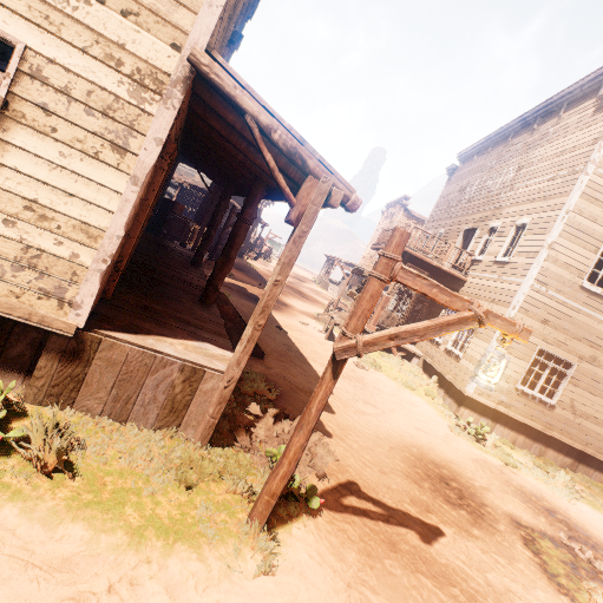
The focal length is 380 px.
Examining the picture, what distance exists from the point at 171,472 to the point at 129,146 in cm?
346

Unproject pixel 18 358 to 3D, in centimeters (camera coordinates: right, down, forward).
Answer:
(-307, 60, 407)

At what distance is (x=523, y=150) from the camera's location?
16.4m

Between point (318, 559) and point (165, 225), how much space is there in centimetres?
1417

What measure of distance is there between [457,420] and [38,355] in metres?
11.7

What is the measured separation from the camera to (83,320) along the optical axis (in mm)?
4037

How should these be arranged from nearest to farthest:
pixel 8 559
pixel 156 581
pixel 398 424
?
pixel 8 559
pixel 156 581
pixel 398 424

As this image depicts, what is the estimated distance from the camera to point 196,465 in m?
4.31

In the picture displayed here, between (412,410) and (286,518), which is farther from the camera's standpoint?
(412,410)

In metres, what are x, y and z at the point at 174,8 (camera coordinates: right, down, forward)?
(-1.25, -2.86, 3.51)

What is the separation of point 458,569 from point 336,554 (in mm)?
1926

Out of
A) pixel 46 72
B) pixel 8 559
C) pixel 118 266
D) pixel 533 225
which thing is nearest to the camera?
pixel 8 559

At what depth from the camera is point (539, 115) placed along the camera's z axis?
16.1 meters

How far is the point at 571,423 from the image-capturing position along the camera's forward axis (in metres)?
12.8

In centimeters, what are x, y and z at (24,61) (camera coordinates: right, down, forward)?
(-252, -218, 328)

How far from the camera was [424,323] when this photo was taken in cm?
361

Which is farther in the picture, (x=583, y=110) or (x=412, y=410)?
(x=583, y=110)

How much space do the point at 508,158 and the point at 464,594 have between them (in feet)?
59.7

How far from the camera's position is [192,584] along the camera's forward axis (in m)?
3.13

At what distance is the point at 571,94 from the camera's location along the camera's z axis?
14.1 meters

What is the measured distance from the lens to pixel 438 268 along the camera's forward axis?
16.8 m

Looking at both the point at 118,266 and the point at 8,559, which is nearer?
the point at 8,559

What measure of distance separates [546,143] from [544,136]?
0.67 m
